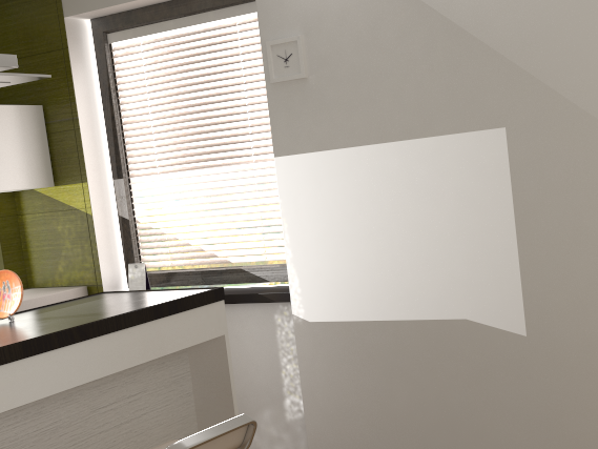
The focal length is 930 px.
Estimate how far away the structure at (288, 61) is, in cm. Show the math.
Edge pixels: (285, 38), (290, 80)
Real size: about 18.6 cm
Size in the image = sqrt((290 - 285)^2 + (80 - 38)^2) = 42 px
Distance from the camera = focal length * real size / size in the image = 930 * 18.6 / 42 = 411.9 cm
